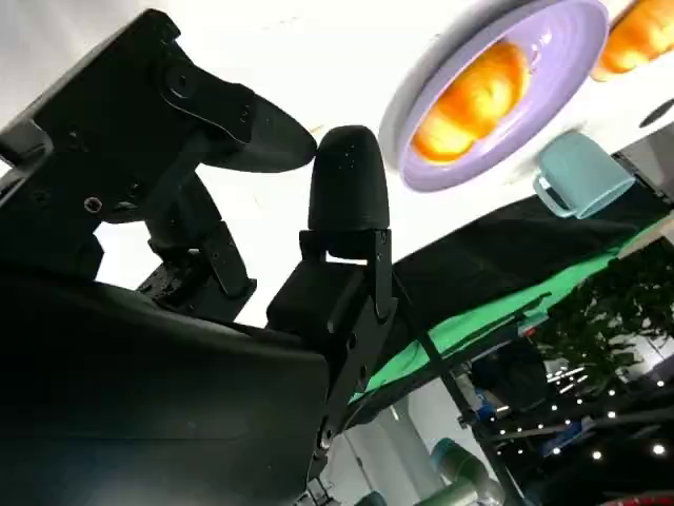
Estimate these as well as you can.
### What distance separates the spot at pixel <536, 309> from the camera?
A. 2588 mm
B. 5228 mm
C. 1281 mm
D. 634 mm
C.

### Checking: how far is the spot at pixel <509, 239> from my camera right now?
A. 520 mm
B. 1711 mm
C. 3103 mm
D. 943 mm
D.

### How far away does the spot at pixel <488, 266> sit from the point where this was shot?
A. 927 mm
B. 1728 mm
A.

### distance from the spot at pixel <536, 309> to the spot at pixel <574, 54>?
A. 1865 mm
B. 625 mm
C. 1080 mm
C.

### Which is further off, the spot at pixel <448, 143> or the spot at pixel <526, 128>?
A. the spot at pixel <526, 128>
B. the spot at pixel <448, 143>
A.

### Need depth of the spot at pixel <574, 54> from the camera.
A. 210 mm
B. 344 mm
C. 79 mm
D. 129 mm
B.

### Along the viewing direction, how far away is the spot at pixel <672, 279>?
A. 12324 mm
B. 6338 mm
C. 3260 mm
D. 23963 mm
C.

